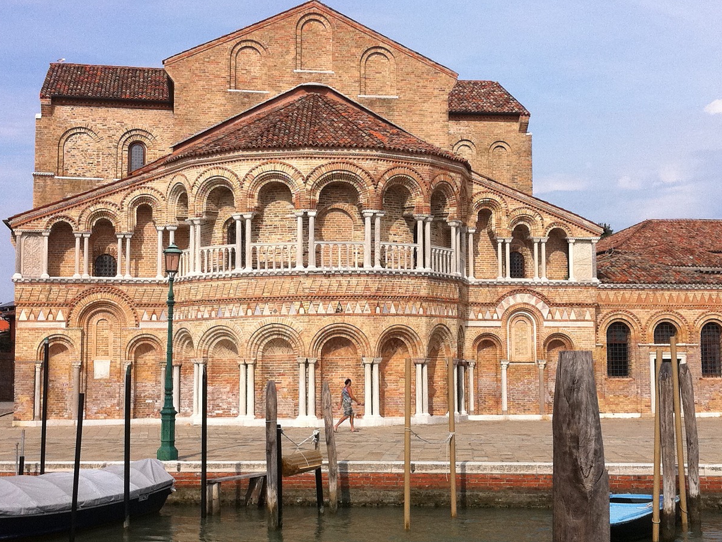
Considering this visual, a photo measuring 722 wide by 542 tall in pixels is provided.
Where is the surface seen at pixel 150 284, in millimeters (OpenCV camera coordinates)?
(-6113, 400, 27738)

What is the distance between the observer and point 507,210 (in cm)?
2924

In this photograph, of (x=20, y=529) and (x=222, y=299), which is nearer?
(x=20, y=529)

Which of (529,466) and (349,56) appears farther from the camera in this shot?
(349,56)

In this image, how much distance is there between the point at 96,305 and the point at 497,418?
480 inches

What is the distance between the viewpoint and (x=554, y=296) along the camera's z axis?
96.0 feet

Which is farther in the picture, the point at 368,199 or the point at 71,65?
the point at 71,65

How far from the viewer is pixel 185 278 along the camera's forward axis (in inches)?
1052

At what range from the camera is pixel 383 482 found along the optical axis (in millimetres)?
16434

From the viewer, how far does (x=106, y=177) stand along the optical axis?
105 feet

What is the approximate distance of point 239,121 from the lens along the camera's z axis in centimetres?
2916

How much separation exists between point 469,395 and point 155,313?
951 cm

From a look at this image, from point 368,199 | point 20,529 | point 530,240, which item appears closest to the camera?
point 20,529

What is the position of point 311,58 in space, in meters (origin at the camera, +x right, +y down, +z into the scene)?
(-1.58, -6.80, 30.61)

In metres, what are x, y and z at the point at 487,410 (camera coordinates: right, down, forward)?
(3.77, 4.16, 28.52)

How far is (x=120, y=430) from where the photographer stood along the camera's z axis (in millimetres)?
25019

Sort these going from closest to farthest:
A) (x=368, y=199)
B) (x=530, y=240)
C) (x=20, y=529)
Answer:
(x=20, y=529)
(x=368, y=199)
(x=530, y=240)

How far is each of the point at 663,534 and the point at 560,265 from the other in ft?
53.3

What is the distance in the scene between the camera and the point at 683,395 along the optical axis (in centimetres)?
1590

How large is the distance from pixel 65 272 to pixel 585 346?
51.6 ft

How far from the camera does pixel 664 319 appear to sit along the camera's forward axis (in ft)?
101

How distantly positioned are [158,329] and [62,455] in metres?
9.16

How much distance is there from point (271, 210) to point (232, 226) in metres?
1.54
